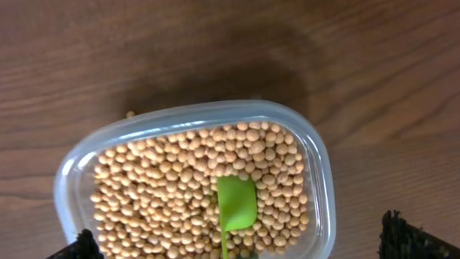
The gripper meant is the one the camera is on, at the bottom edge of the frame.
How far the fingers are from the scoop located at <236, 189>?
Distance from the claw tips to the scoop located at <236, 189> is estimated at 0.085 metres.
